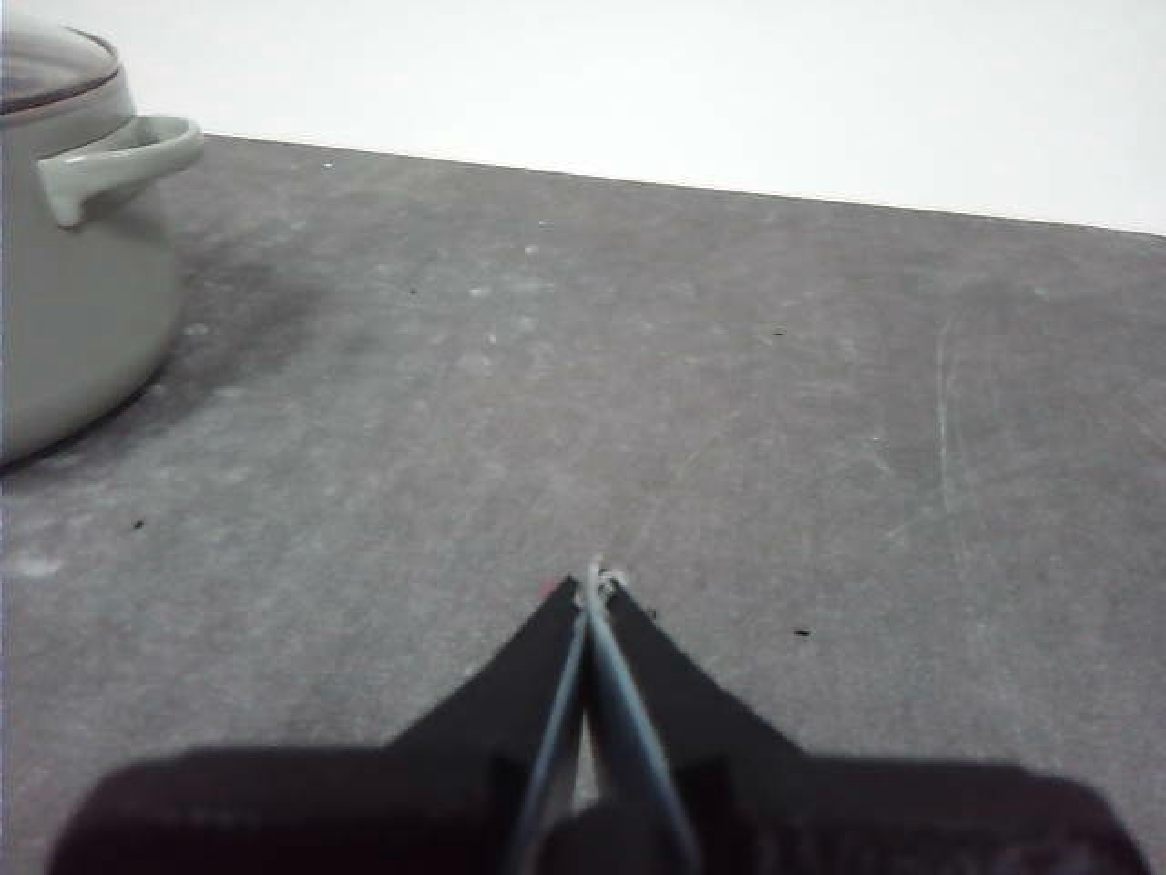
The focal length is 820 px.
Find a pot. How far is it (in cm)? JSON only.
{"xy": [92, 292], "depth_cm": 31.9}
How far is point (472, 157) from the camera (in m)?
0.742
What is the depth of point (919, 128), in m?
0.681
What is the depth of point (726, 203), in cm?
69.3
